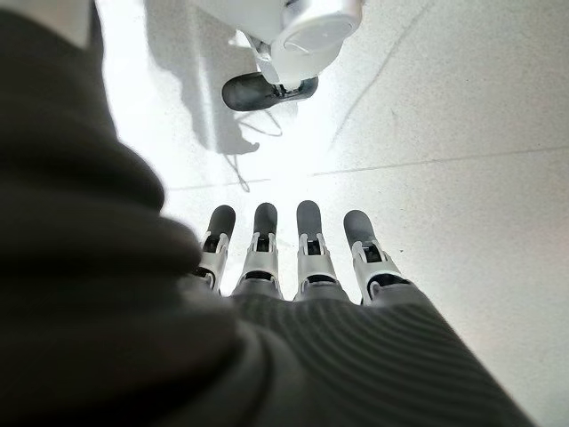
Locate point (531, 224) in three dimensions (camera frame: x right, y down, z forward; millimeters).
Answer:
(621, 19, 601)

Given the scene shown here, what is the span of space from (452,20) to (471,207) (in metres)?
0.384

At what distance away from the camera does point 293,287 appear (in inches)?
23.18

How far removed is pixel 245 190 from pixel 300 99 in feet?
0.675

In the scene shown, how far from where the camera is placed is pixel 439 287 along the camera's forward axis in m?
0.631

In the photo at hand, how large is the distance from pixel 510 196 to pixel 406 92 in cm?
33.9

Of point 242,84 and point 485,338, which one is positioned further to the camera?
point 485,338

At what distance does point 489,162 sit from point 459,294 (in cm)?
31.6

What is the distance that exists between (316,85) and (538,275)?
2.322 feet

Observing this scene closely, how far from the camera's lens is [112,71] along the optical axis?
18.12 inches

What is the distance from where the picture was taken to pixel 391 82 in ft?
1.713

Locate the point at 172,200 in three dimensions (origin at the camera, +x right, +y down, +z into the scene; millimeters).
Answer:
(-178, -31, 520)

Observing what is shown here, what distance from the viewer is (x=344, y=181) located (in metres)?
0.560

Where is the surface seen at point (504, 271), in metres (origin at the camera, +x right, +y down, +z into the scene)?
(0.581, 0.134, 0.629)

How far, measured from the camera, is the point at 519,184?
22.73 inches

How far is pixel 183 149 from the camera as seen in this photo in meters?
0.504

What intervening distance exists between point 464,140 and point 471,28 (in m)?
0.212

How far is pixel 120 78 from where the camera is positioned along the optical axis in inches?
18.25

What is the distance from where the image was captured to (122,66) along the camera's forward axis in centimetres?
46.0

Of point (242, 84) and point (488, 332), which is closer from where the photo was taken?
point (242, 84)
